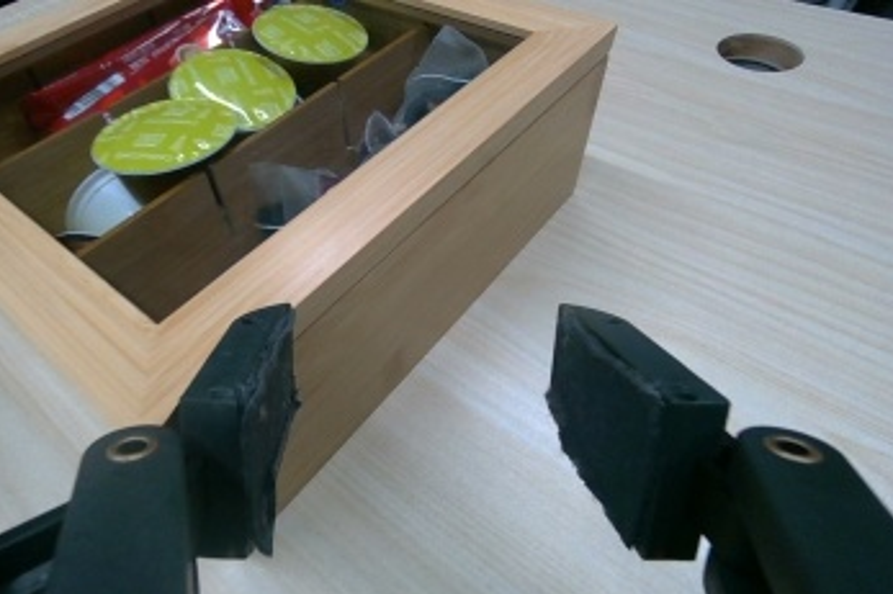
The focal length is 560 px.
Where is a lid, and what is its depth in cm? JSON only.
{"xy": [304, 32], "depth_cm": 25.8}
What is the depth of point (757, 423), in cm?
20.4
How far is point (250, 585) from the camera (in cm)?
18.2
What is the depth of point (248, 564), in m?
0.186
